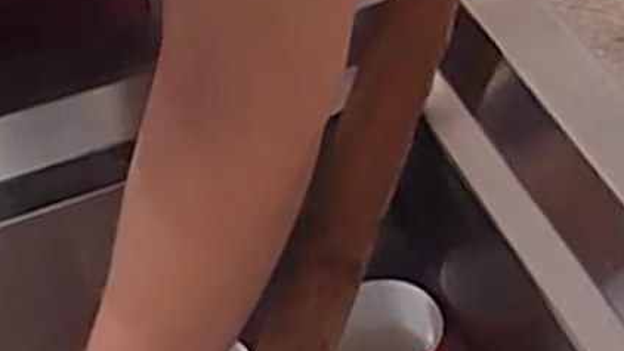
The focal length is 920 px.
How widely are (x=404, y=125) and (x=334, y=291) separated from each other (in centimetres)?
9.0

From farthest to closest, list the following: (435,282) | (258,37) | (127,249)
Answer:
(435,282) → (127,249) → (258,37)

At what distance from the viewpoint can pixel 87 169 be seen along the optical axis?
43.6 centimetres

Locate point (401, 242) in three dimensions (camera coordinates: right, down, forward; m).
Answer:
(0.052, 0.039, 0.533)

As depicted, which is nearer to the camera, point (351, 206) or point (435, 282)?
point (351, 206)

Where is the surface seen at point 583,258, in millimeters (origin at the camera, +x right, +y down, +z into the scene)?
(118, 36, 396)

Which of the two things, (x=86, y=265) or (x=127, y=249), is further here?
(x=86, y=265)

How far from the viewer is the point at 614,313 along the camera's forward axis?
0.38 meters

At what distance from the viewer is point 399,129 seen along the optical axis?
17.90 inches

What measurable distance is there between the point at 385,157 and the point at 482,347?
0.12 metres

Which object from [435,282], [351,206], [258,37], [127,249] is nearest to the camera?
[258,37]

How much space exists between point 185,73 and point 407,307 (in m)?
0.23

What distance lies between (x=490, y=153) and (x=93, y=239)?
0.794 feet

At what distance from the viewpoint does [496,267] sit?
47.3 cm

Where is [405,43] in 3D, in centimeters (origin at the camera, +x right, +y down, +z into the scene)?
(4.6, -6.4, 45.1)

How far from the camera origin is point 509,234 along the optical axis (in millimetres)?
405

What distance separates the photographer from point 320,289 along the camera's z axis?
0.46 meters

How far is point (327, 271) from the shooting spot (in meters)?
0.46

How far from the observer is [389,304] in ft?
1.75

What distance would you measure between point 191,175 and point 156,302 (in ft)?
0.18

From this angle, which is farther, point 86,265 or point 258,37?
point 86,265

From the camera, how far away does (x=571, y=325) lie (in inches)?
14.86

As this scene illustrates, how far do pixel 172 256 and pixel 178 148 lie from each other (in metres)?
0.04
